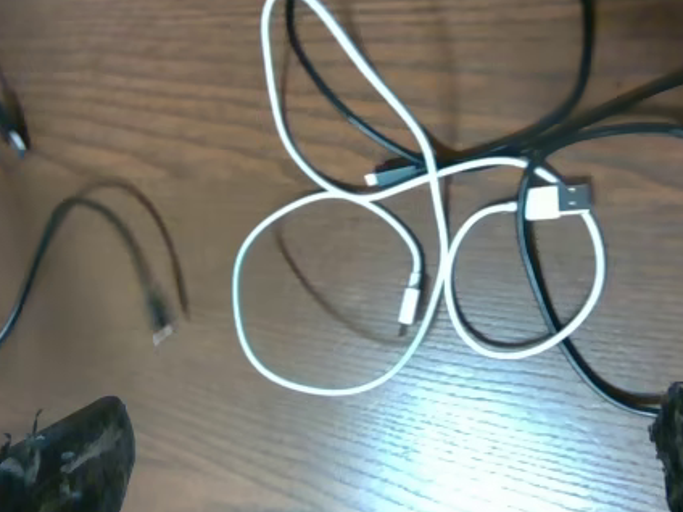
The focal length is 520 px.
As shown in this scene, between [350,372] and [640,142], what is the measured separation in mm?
176

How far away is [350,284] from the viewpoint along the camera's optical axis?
274mm

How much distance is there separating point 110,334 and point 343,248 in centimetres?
18.4

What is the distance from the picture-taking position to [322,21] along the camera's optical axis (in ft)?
0.89

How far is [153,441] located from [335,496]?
133 mm

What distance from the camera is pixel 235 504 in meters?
0.32

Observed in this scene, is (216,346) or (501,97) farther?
(216,346)

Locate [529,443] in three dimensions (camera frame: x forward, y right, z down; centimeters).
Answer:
(23.7, 8.8, 8.7)

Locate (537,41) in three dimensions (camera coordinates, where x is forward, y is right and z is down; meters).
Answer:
(0.225, 0.087, -0.095)

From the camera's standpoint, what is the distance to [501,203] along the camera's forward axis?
0.775 feet

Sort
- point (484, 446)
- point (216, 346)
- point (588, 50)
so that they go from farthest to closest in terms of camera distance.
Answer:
point (216, 346), point (484, 446), point (588, 50)

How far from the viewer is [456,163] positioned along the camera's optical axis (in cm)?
24.5

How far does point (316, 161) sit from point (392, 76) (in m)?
0.06

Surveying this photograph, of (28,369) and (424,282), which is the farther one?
(28,369)

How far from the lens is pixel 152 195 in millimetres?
334

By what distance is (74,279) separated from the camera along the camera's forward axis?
1.216ft

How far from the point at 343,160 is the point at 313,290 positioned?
2.81 inches

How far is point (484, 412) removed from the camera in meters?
0.24

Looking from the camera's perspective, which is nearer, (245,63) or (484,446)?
(484,446)

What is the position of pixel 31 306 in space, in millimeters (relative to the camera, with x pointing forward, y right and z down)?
(394, -224, 37)

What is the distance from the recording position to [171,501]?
34.2cm

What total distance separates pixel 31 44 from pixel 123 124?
0.11 meters

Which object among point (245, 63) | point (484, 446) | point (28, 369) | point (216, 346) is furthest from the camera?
point (28, 369)
